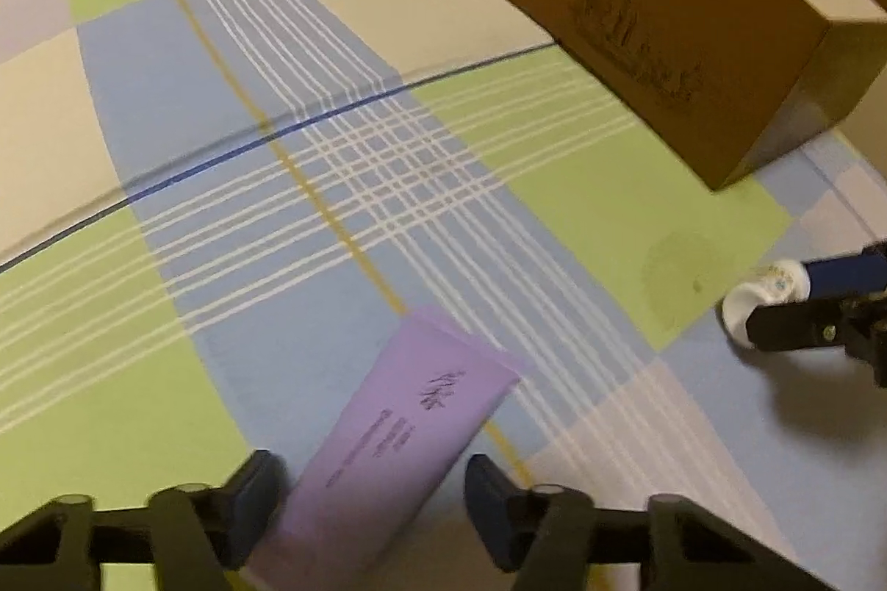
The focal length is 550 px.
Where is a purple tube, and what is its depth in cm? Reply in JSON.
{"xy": [433, 384], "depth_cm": 17.9}
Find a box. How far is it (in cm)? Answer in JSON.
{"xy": [740, 38], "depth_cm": 17.8}
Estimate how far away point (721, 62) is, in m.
0.195
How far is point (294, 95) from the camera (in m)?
0.248
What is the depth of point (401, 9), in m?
0.290
